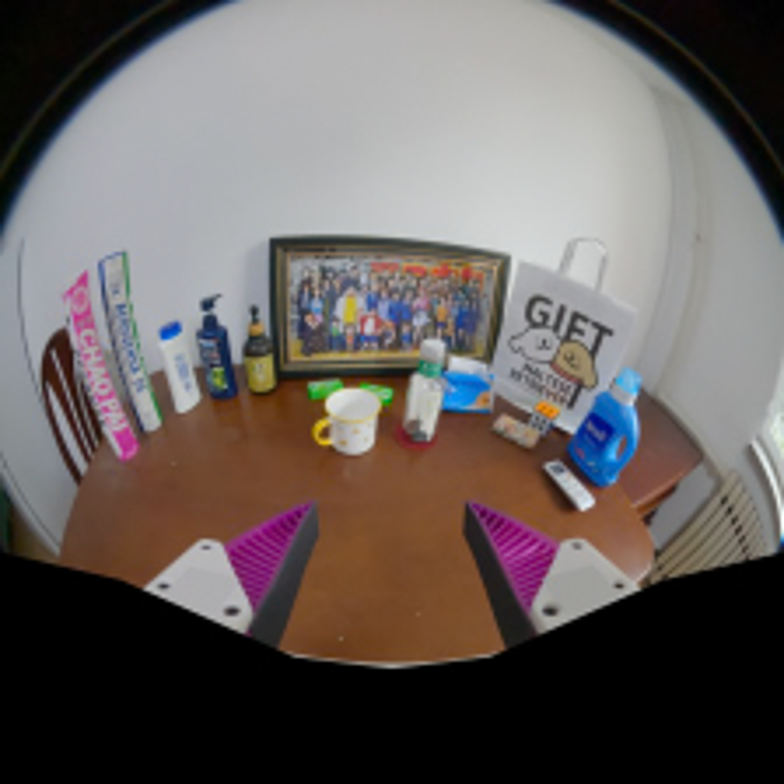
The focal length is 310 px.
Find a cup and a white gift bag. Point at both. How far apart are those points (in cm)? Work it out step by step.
Cup: at (351, 421), depth ≈ 49.5 cm
White gift bag: at (565, 341), depth ≈ 59.8 cm
Gap across the image ≈ 47.7 cm
Depth gap = 59.8 − 49.5 = 10.3 cm
Straight-line distance = √(gap across the image² + depth gap²) = √(47.7² + 10.3²) = 48.8 cm
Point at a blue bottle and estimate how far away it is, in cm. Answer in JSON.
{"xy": [593, 446], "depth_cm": 52.2}
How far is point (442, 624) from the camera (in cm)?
30.3
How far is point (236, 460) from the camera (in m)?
0.495
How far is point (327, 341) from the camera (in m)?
0.723
